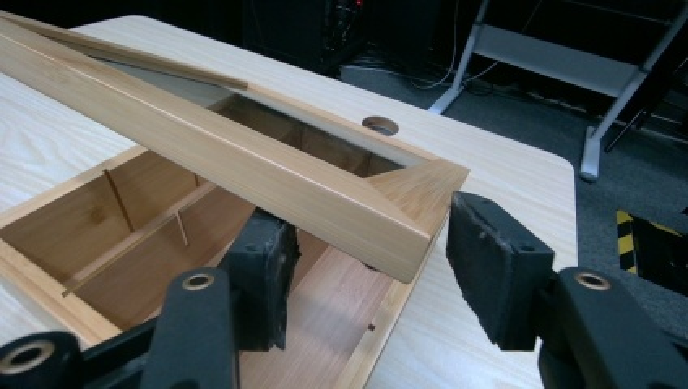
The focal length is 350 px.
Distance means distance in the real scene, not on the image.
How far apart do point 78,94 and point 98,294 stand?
141mm

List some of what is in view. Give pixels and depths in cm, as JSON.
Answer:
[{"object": "lid", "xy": [244, 162], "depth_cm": 8.6}, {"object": "box", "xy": [55, 295], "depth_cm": 17.4}]

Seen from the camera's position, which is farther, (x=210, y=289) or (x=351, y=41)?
(x=351, y=41)

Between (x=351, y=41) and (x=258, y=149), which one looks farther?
(x=351, y=41)

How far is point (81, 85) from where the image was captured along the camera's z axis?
0.100m

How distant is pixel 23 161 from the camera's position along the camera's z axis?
0.343m

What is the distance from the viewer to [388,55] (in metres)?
2.116

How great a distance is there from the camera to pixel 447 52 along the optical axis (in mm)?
2133

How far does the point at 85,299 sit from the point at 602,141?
228.2 centimetres

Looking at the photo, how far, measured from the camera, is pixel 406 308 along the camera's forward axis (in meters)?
0.278

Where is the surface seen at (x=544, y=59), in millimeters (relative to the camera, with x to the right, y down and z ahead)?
(983, -661, 1713)

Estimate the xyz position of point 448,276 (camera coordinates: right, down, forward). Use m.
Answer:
(0.092, 0.072, 0.306)

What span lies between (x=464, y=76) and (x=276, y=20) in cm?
106.5

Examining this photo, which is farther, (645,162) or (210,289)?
(645,162)

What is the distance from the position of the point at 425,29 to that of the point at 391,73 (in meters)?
0.358

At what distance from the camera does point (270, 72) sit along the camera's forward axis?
55.7cm

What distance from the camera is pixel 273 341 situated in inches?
3.00

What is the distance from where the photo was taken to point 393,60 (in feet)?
6.947
